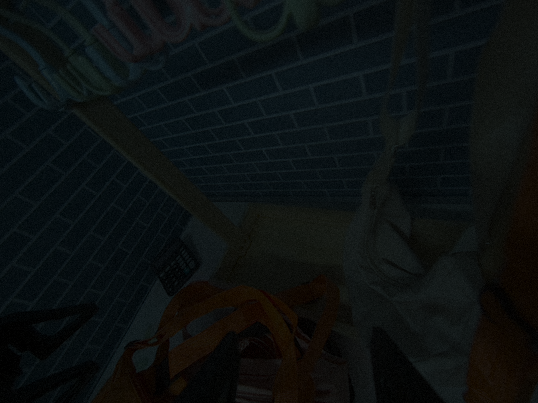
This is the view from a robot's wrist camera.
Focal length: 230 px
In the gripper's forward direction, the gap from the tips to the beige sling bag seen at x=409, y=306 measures 178 mm.
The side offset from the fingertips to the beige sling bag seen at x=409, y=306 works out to 161 mm right.
